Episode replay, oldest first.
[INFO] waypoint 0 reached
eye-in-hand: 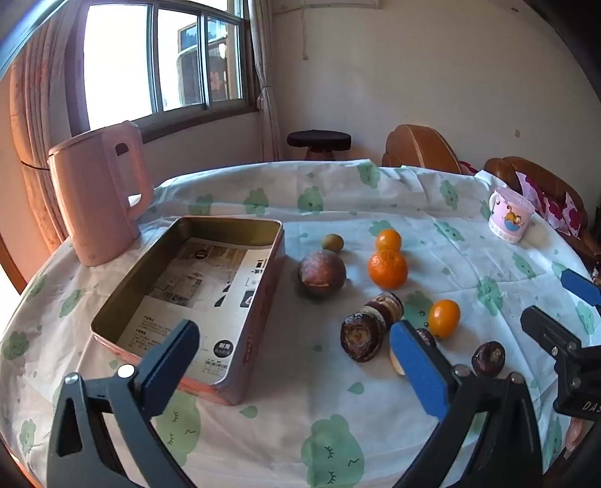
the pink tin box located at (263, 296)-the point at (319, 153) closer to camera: The pink tin box located at (263, 296).
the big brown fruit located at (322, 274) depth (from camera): 21.1 centimetres.
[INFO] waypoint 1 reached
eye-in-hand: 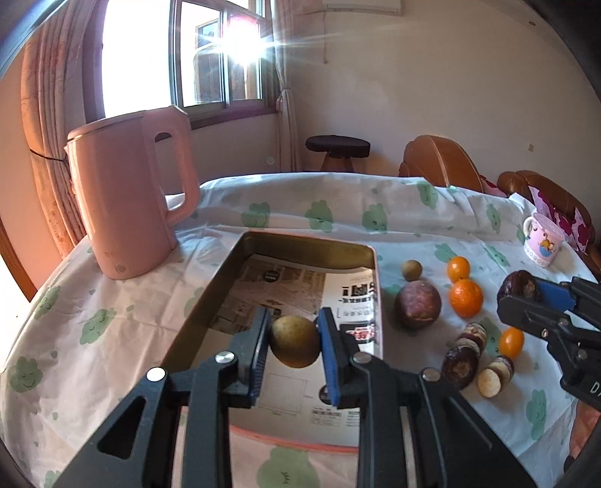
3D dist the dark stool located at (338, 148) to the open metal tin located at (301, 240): 183.0 centimetres.
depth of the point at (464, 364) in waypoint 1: 14.2 centimetres.
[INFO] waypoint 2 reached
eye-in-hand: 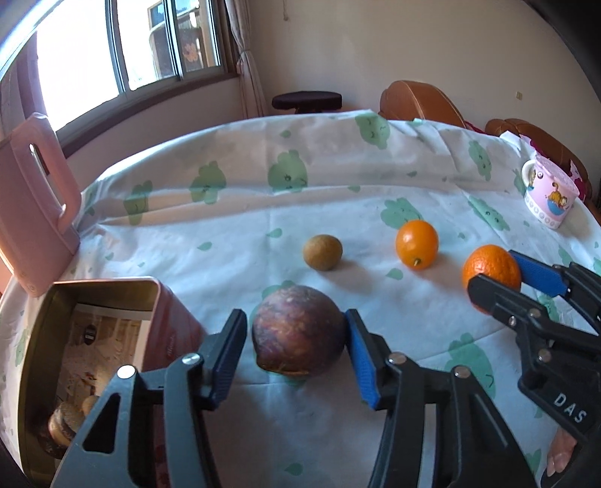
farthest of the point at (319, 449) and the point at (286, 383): The point at (286, 383).
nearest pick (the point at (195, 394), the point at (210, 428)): The point at (195, 394).
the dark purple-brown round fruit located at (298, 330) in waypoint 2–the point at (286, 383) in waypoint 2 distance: 4.8 centimetres.
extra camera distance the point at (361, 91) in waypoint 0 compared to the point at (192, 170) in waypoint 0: 44.4 centimetres.
